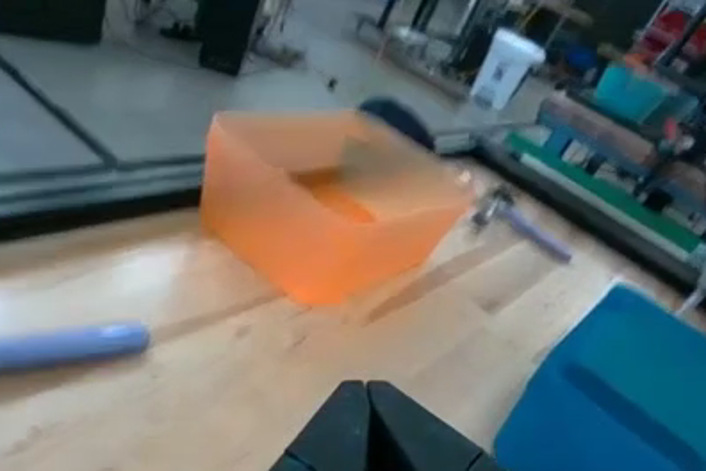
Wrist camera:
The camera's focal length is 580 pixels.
Input: Where along the depth axis is the orange bin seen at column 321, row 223, counting from the camera (m)? Just the number.
Output: 0.331
Input: Is the lavender handle seen at column 104, row 341 beyond where the jaws end up after a 0.2m advance along their pointing direction? True or false?
Output: False
Input: teleop check: sideways distance from claw to the orange bin (m)? Just the number. Use signs: + is right.
Output: -0.008
